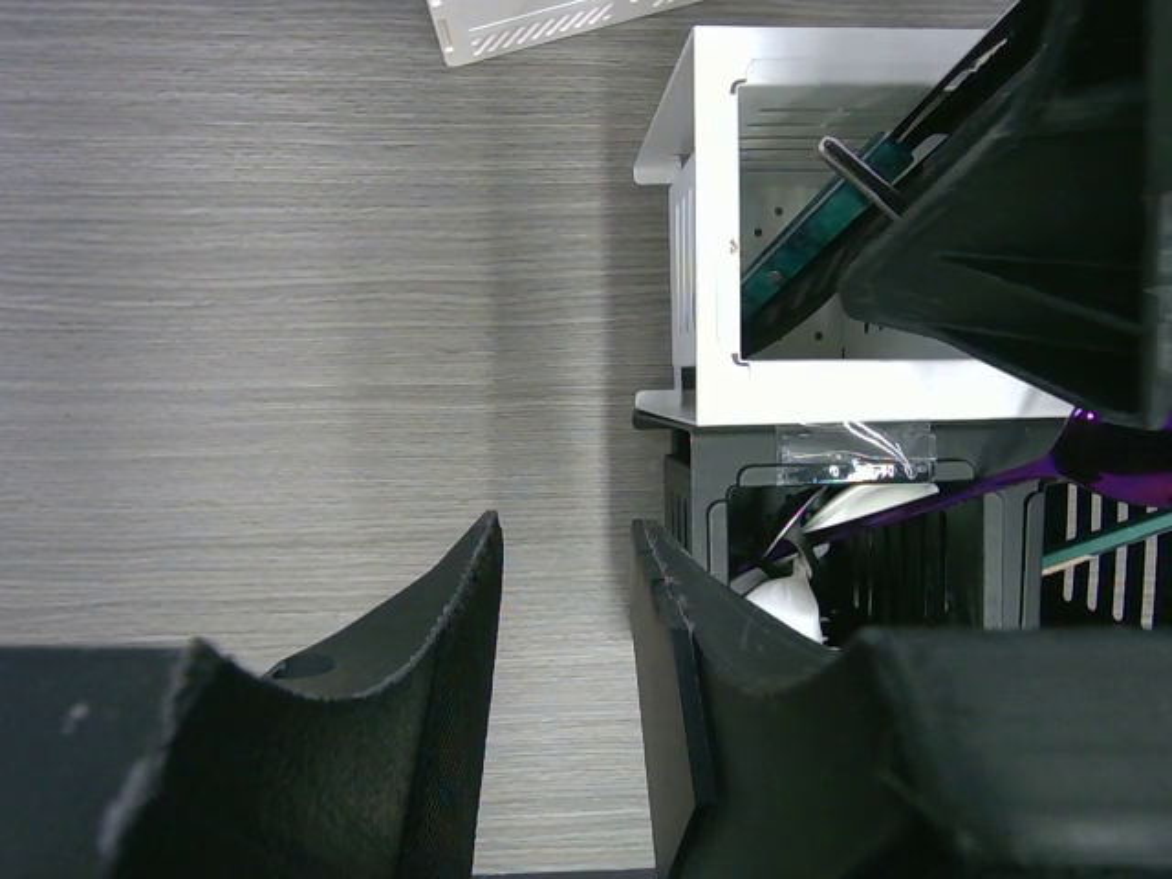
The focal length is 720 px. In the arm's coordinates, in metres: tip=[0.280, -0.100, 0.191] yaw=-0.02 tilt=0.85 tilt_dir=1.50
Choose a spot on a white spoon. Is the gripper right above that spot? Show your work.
White spoon: at (799, 597)
Going straight down, the gripper lands at: (552, 471)
Gap right in the picture ≈ 0.072 m
Gap up in the picture ≈ -0.031 m
Picture right, in the arm's axes = (cos(yaw), sin(yaw)) = (cos(-0.02), sin(-0.02)) = (1.000, -0.020)
Picture up, in the arm's axes = (-sin(yaw), cos(yaw)) = (0.020, 1.000)
Move = gap right × picture right + gap up × picture up = 0.072 × (1.000, -0.020) + (-0.031) × (0.020, 1.000) = (0.071, -0.032) m
New position = tip + move = (0.280, -0.100) + (0.071, -0.032) = (0.351, -0.132) m
Distance to move = √(0.071² + (-0.032)²) = 0.078 m
Lined up (within 0.02 m)? 0.078 ≥ 0.02, so no
